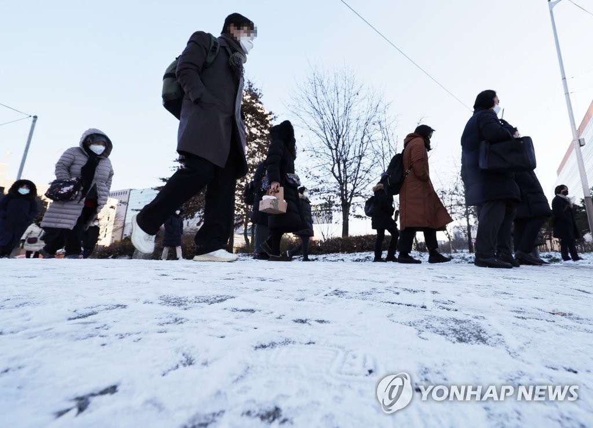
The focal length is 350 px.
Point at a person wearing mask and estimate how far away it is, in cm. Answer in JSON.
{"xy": [206, 141], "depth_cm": 237.7}
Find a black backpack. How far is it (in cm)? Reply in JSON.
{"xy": [174, 84], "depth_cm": 247.1}
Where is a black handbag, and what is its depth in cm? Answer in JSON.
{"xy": [508, 155], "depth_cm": 268.7}
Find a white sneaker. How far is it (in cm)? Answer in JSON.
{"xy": [216, 256], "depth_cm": 266.1}
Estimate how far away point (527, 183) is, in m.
3.598
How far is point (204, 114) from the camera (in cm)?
240.0
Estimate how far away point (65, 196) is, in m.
3.029
